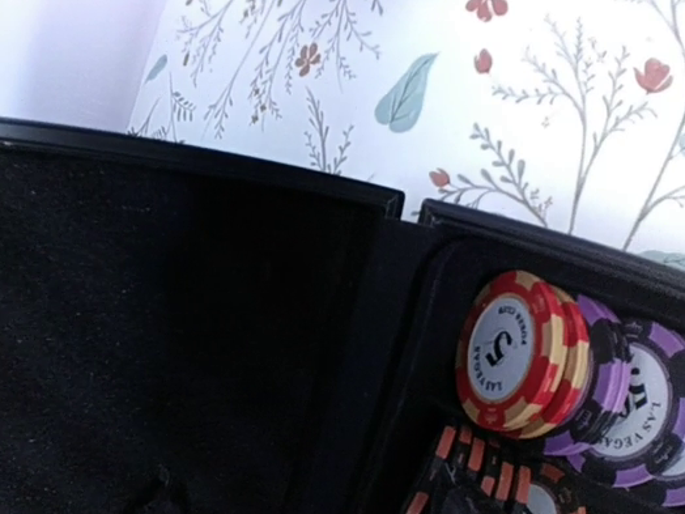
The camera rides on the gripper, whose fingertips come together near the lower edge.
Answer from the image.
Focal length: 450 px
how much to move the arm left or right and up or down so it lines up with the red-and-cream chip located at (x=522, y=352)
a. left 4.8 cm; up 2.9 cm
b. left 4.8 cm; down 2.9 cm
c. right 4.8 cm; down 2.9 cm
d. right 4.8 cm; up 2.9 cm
d
